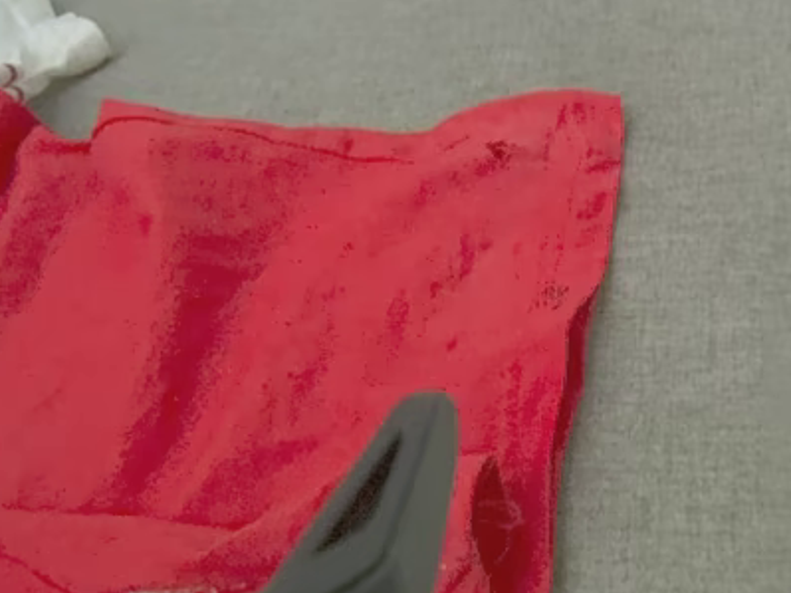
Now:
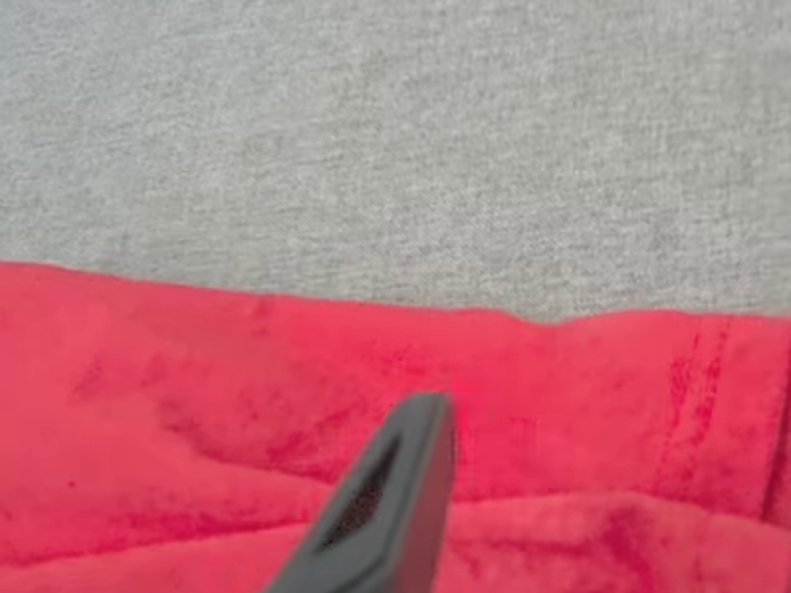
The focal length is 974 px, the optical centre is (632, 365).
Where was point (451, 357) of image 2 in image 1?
out of view
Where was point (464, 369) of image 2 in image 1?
out of view
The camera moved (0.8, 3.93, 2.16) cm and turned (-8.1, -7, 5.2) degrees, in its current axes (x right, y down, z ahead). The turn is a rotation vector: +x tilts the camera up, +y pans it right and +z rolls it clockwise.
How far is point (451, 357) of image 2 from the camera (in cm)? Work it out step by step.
Match in image 1: out of view, so can't triangulate
Depth ≈ 18.4 cm
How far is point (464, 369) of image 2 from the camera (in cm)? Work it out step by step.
Match in image 1: out of view, so can't triangulate
Depth ≈ 18.3 cm
